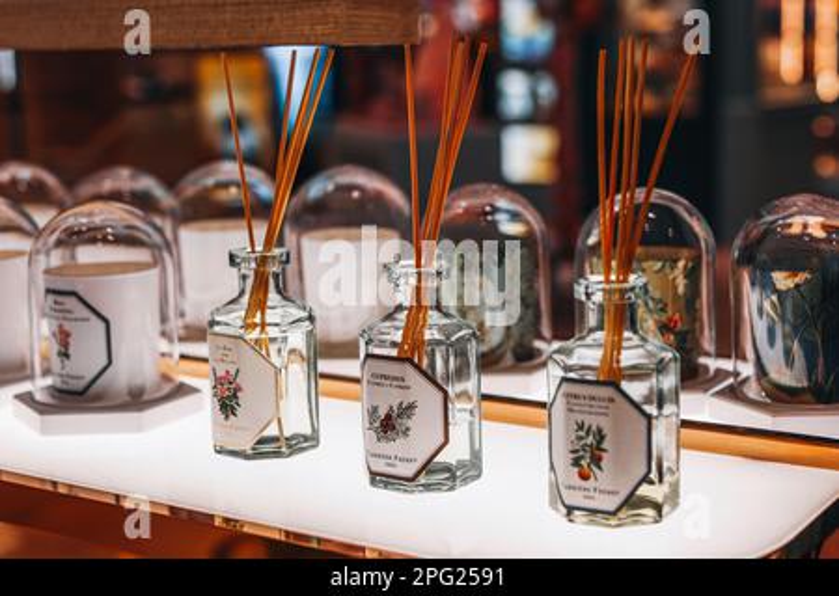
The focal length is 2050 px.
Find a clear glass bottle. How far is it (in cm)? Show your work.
Location: (614, 418)
Endpoints: (610, 284), (616, 526)
Apparent span = √((616 − 610)² + (526 − 284)²) = 242 px
Physical span ≈ 13.6 cm
Distance from the camera = focal length × physical span ÷ apparent span = 2050 × 13.6 ÷ 242 = 115.2 cm
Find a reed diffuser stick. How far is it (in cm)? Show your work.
Location: (442, 174)
Endpoints: (409, 356), (465, 40)
Apparent span = √((465 − 409)² + (356 − 40)²) = 321 px
Physical span ≈ 19.0 cm
Distance from the camera = focal length × physical span ÷ apparent span = 2050 × 19.0 ÷ 321 = 121.3 cm
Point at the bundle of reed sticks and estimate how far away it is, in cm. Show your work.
Location: (623, 190)
Endpoints: (608, 377), (634, 41)
Apparent span = √((634 − 608)² + (377 − 41)²) = 337 px
Physical span ≈ 19.1 cm
Distance from the camera = focal length × physical span ÷ apparent span = 2050 × 19.1 ÷ 337 = 116.2 cm
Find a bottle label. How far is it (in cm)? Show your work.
Location: (597, 446)
Endpoints: (590, 380), (606, 513)
Apparent span = √((606 − 590)² + (513 − 380)²) = 134 px
Physical span ≈ 7.4 cm
Distance from the camera = focal length × physical span ÷ apparent span = 2050 × 7.4 ÷ 134 = 113.2 cm
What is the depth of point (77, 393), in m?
1.402
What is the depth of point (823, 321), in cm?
130.6
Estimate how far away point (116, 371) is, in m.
1.401
